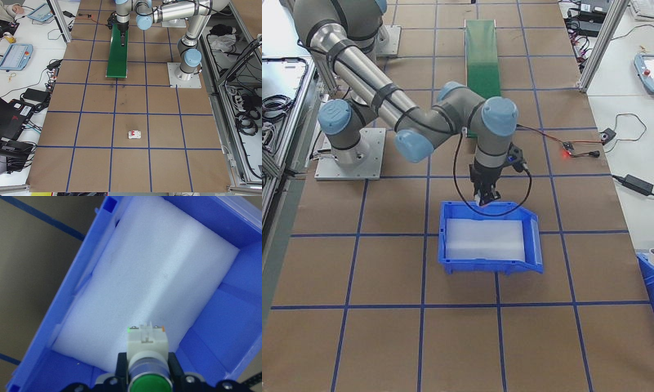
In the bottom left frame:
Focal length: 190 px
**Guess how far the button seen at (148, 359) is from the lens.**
The button seen at (148, 359) sits 133mm from the camera.

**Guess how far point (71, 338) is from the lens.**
Point (71, 338) sits 293mm from the camera.

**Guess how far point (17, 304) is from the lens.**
Point (17, 304) sits 304mm from the camera.

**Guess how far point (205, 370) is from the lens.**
Point (205, 370) sits 233mm from the camera.

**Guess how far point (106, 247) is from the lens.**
Point (106, 247) sits 267mm from the camera.

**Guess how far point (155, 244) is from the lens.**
Point (155, 244) sits 272mm from the camera.

